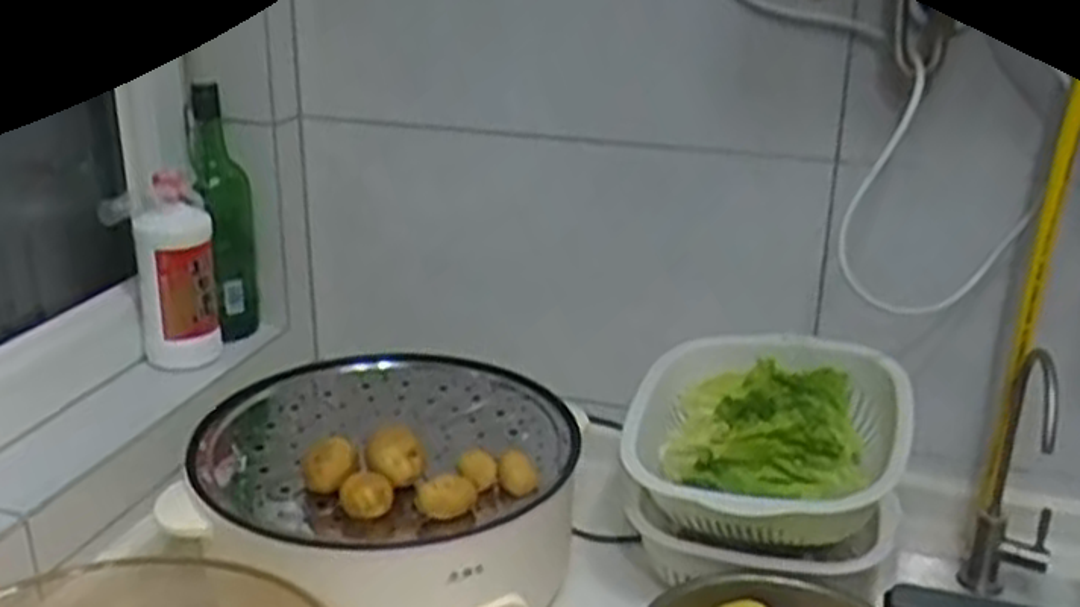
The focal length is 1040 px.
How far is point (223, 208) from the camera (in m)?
1.101
